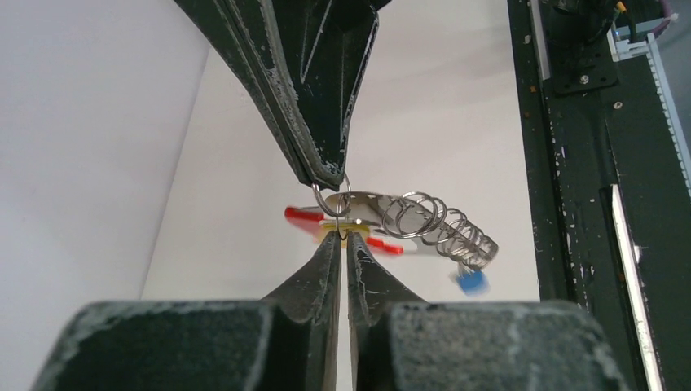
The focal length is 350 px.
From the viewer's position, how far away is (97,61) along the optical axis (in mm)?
658

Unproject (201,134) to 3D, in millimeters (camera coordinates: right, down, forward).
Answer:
(-330, -141, 793)

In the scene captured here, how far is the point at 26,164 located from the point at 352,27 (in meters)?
0.650

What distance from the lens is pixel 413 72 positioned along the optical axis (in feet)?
1.955

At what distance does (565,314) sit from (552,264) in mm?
447

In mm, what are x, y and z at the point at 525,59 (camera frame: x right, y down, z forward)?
(271, -209, 526)

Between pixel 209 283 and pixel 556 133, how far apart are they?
1.971ft

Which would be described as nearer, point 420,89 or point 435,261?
point 435,261

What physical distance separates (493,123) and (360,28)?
1.359 ft

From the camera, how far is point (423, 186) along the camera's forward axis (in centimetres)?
51.6

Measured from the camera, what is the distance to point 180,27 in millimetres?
842

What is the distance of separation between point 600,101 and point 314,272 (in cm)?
50.3

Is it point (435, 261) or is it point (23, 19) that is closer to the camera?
point (435, 261)

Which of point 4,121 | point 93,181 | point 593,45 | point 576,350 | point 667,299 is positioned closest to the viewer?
point 576,350

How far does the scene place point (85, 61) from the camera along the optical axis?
2.102 feet

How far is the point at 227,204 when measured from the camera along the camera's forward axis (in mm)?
679

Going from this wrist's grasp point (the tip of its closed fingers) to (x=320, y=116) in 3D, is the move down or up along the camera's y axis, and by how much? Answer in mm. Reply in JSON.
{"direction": "up", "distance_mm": 46}

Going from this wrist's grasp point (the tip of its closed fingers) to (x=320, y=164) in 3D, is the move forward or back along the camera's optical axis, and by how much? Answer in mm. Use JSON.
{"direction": "back", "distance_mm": 30}

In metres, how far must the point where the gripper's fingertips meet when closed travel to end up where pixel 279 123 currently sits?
0.056

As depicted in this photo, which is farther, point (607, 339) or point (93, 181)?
point (93, 181)

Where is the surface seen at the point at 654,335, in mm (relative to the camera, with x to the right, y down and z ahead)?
(307, 138, 346)

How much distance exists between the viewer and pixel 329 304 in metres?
0.079

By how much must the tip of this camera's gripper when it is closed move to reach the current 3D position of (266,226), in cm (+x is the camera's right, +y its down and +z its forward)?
(-14.1, 3.4, 46.8)

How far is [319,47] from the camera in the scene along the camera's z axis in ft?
0.432

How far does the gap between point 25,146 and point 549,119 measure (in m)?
0.785

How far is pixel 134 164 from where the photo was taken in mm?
710

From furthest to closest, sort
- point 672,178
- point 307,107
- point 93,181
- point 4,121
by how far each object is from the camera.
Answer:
point 93,181 > point 4,121 > point 672,178 > point 307,107
